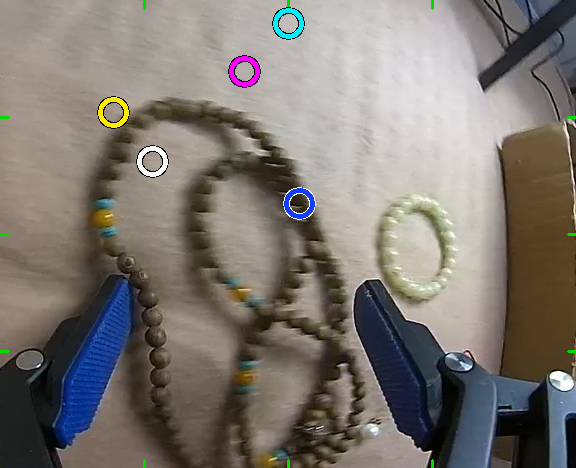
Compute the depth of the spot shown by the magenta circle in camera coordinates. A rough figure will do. roughly 145 mm
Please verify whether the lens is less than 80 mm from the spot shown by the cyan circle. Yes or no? no
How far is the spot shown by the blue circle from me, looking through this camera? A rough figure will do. roughly 148 mm
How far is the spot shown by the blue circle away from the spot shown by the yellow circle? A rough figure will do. roughly 76 mm
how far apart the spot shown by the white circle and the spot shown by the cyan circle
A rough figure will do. roughly 96 mm
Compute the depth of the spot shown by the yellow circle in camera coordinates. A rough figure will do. roughly 113 mm
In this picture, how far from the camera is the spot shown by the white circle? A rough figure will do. roughly 121 mm
